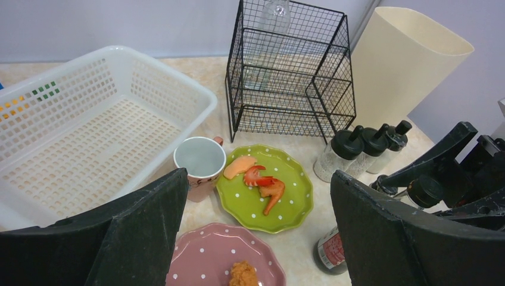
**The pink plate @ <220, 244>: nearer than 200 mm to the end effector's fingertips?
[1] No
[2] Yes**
1

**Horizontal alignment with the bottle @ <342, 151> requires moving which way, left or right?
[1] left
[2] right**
2

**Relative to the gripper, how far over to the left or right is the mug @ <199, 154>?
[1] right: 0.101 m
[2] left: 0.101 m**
2

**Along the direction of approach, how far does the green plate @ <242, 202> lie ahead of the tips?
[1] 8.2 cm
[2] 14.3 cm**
2

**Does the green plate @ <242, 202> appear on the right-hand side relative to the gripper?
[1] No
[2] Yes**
1

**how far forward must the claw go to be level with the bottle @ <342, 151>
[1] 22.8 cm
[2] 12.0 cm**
1

